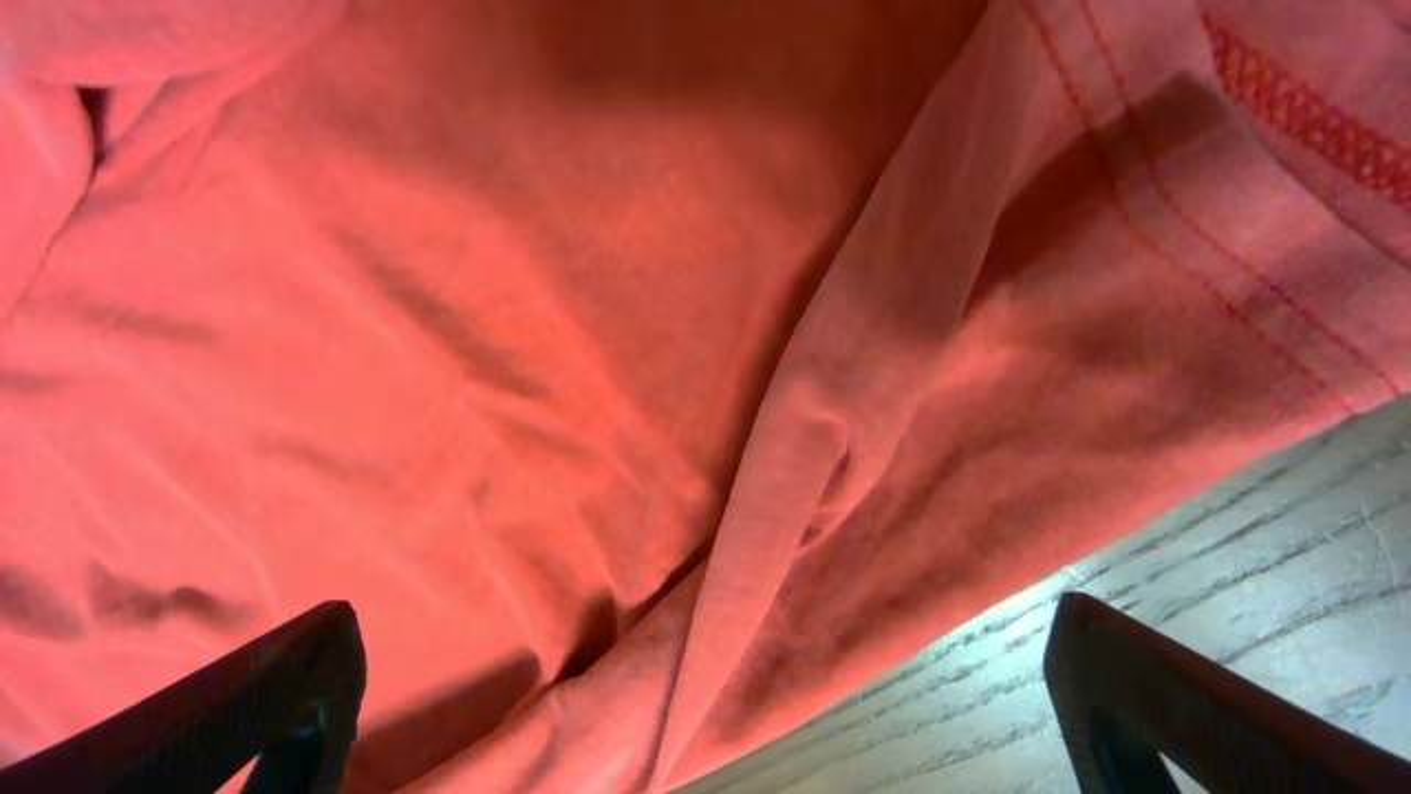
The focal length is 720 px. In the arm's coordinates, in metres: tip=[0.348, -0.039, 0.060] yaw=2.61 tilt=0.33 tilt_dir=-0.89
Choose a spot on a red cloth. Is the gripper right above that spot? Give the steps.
Red cloth: pixel (629, 334)
Where the gripper would land: (790, 470)
Offset right in the picture ≈ -0.040 m
Offset up in the picture ≈ 0.024 m
Picture right, in the arm's axes = (cos(yaw), sin(yaw)) = (cos(2.61), sin(2.61)) = (-0.862, 0.507)
Picture up, in the arm's axes = (-sin(yaw), cos(yaw)) = (-0.507, -0.862)
Move = offset right × picture right + offset up × picture up = -0.040 × (-0.862, 0.507) + 0.024 × (-0.507, -0.862) = (0.022, -0.041) m
New position = tip + move = (0.348, -0.039) + (0.022, -0.041) = (0.370, -0.080) m
Length of the move = √(0.022² + (-0.041)²) = 0.047 m
Lined up (within 0.02 m)? 0.047 ≥ 0.02, so no
